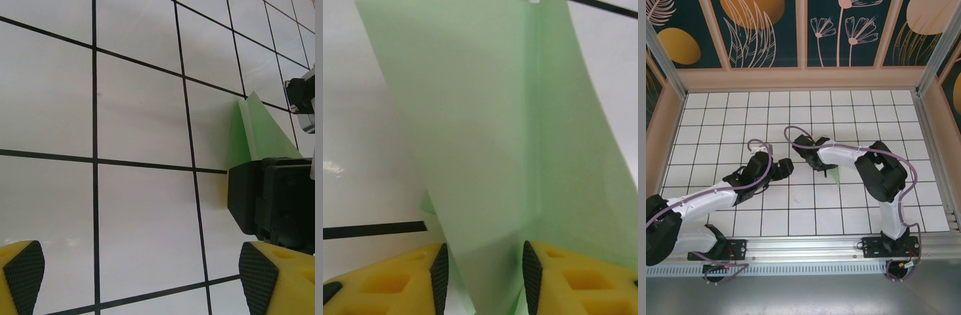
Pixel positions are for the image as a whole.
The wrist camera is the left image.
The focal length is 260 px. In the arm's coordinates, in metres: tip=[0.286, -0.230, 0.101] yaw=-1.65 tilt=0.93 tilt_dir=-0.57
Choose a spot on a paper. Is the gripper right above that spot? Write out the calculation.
Paper: at (257, 128)
Where the gripper would land: (64, 250)
Offset right in the picture ~ 0.214 m
Offset up in the picture ~ 0.135 m
Picture right, in the arm's axes = (cos(yaw), sin(yaw)) = (cos(-1.65), sin(-1.65)) = (-0.079, -0.997)
Picture up, in the arm's axes = (-sin(yaw), cos(yaw)) = (0.997, -0.079)
Move = offset right * picture right + offset up * picture up = 0.214 * (-0.079, -0.997) + 0.135 * (0.997, -0.079) = (0.118, -0.224) m
New position = tip + move = (0.286, -0.230) + (0.118, -0.224) = (0.404, -0.454) m
Length of the move = sqrt(0.118**2 + (-0.224)**2) = 0.253 m
Lined up (within 0.02 m)? 0.253 >= 0.02, so no
